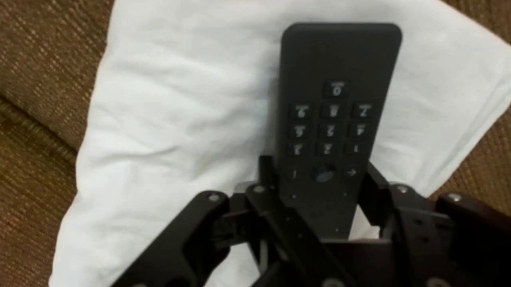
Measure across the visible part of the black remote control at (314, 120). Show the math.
True size ≈ 4.7 cm
Edges: (277, 110), (374, 136)
Apparent size = √((374 − 277)² + (136 − 110)²) = 100 px
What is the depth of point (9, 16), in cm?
13.5
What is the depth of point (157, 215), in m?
0.170
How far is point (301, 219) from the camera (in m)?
0.098
